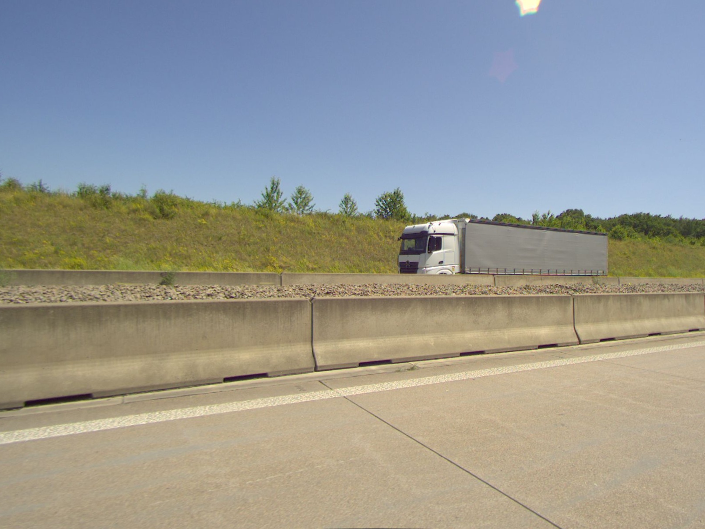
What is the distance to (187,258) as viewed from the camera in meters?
28.2

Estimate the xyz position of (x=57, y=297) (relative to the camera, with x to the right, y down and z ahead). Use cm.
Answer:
(-398, 43, 615)

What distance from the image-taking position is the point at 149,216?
1208 inches

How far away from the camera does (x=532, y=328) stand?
8574 millimetres

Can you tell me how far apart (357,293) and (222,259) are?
2238 cm

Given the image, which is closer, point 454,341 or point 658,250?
point 454,341

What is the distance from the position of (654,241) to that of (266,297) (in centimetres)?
7742

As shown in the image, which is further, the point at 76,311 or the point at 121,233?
the point at 121,233

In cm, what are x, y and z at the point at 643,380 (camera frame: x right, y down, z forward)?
(409, 156, 584)

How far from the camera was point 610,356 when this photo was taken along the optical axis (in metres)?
7.48

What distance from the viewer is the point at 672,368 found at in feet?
21.5

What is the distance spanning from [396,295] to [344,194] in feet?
121

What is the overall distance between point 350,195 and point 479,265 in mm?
21527

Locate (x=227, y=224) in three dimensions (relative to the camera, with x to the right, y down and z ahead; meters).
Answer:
(-9.25, -2.85, 33.00)

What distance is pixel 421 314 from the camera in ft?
24.1

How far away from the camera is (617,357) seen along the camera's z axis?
289 inches

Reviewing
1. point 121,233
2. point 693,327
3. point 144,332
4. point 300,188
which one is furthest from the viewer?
point 300,188

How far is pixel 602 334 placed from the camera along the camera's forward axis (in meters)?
9.52

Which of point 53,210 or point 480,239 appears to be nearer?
point 480,239

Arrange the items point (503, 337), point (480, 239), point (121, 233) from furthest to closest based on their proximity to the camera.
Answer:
point (121, 233) → point (480, 239) → point (503, 337)

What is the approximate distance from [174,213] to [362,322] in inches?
1125

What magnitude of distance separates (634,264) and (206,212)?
52.8m

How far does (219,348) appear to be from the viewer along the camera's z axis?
19.2 ft
